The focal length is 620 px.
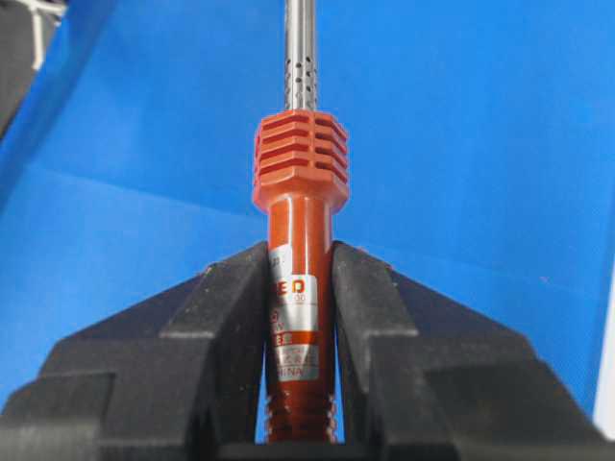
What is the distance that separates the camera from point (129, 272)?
0.29 metres

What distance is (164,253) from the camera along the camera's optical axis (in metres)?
0.29

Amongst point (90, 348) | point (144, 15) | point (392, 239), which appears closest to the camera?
point (90, 348)

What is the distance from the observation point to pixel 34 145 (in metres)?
0.32

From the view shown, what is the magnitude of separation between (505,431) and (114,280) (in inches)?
9.65

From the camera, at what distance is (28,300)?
0.947 ft

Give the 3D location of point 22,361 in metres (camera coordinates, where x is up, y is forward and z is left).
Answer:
(-0.055, 0.279, 0.125)

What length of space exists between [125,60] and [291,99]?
0.655 ft

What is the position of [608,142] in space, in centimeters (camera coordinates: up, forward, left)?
(4.3, 27.4, -13.4)

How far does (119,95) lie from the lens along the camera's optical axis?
1.045 feet

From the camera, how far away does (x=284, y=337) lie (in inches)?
5.54

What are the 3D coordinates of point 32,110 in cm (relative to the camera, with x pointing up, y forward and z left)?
(6.7, 32.4, 14.1)

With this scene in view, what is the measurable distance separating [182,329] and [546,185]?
0.22 metres

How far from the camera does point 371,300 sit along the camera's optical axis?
0.10 metres

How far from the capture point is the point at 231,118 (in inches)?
11.97

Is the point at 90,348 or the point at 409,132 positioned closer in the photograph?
the point at 90,348

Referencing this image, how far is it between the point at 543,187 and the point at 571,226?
2.0 cm

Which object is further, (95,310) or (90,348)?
(95,310)

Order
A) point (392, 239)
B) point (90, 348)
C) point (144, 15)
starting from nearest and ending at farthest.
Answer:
point (90, 348) < point (392, 239) < point (144, 15)

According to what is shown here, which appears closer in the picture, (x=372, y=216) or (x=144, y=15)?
(x=372, y=216)

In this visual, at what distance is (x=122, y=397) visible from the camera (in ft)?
0.23

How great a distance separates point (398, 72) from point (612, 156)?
10.3 cm
